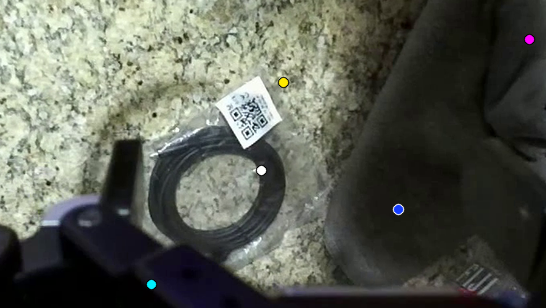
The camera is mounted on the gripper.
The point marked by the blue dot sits 0.632 metres from the camera.
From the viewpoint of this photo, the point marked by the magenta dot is 0.583 metres away.
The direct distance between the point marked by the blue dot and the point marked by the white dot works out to 0.152 metres.
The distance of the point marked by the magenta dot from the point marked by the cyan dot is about 0.570 metres.
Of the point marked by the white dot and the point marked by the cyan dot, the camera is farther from the point marked by the white dot.
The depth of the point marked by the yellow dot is 0.573 metres.
